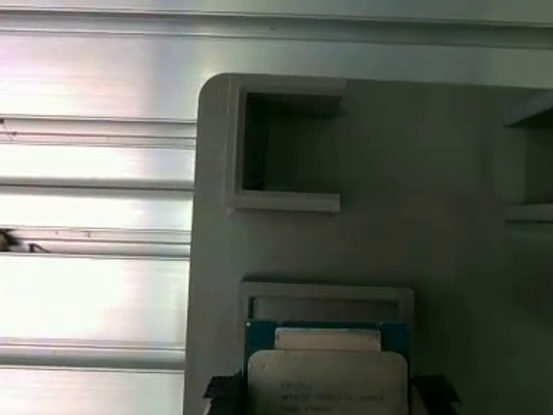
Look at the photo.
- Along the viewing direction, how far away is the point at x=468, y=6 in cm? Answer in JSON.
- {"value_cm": 20}
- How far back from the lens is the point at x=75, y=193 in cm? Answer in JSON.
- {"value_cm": 21}
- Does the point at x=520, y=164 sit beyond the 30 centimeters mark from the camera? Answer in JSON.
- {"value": false}
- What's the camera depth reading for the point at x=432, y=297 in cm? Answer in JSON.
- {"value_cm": 20}
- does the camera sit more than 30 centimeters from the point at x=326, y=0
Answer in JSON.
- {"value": false}
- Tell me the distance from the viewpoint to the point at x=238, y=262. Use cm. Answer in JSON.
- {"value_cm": 20}
